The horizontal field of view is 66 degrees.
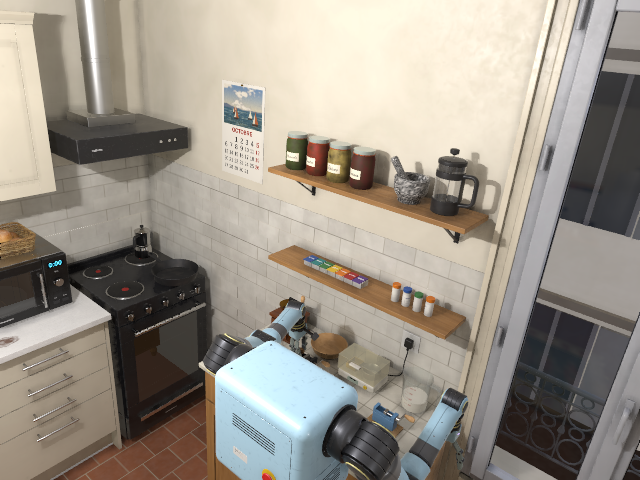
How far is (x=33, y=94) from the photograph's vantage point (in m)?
2.136

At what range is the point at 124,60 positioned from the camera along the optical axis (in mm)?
2742

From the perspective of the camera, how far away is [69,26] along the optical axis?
2.472 meters

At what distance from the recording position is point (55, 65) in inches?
97.53

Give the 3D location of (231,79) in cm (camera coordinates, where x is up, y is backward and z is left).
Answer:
(77.6, -239.3, 42.8)

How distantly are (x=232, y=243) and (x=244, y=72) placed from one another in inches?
35.85

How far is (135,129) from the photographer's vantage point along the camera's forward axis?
98.35 inches

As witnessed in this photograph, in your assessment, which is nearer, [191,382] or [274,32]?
[274,32]

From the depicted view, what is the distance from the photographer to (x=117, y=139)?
235.8 centimetres

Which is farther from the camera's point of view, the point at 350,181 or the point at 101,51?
the point at 101,51

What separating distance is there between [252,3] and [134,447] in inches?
96.32

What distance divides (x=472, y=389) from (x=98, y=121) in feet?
7.068

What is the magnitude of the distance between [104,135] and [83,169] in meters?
0.524

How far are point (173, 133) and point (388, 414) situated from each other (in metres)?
1.747

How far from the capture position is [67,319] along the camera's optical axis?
7.782ft

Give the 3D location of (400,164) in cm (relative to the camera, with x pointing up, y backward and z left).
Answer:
(27.0, -177.2, -28.8)

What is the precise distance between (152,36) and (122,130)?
61.8 centimetres

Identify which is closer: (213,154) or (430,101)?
(430,101)

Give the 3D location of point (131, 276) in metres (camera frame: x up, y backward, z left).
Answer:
(-0.206, -2.797, 1.066)

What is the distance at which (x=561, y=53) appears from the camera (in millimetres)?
1457

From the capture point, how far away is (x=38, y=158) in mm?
2232

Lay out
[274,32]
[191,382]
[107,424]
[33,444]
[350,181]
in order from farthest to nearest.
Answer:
[191,382]
[107,424]
[33,444]
[274,32]
[350,181]

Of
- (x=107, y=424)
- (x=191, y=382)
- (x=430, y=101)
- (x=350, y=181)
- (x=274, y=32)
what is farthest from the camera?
(x=191, y=382)
